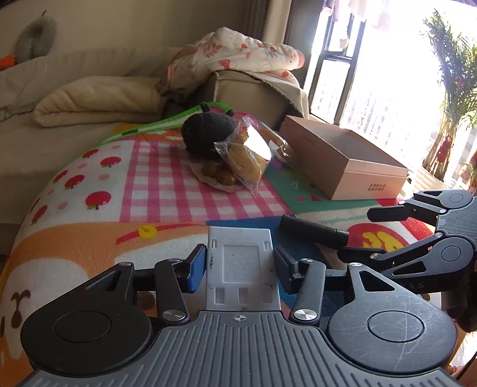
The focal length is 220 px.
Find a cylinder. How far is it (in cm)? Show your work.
Pixel: (313, 232)
Edges: (310, 242), (316, 223)
Apparent span = sqrt((316 - 310)**2 + (242 - 223)**2) = 20 px
Physical span ~ 2.0 cm
Depth = focal length * physical span / apparent span = 220 * 2.0 / 20 = 22.0 cm
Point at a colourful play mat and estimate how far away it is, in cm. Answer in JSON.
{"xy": [167, 190], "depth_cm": 24.8}
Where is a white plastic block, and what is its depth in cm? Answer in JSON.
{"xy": [243, 268], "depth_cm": 13.2}
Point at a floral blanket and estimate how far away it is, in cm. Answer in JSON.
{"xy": [235, 56], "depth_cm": 50.8}
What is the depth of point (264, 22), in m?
0.698
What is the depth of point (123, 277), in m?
0.078
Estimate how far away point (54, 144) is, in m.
0.435
